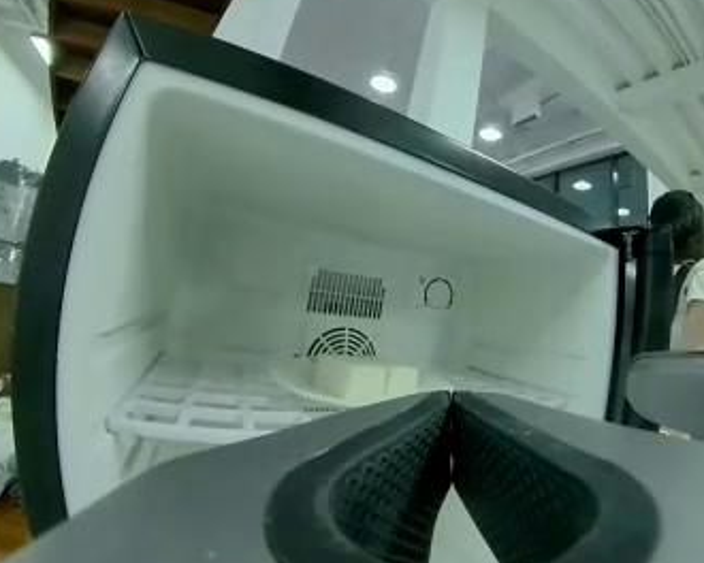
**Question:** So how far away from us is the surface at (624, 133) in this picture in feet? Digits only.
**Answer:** 7.7

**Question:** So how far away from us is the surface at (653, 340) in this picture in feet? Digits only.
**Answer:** 0.7

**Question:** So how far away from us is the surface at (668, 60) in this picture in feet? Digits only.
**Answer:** 5.0

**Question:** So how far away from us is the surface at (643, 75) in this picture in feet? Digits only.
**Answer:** 6.0

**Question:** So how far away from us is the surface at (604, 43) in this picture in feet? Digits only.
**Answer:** 5.6

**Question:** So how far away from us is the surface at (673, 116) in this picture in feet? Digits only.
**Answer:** 6.8

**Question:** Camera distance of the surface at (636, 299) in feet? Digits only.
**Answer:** 0.8

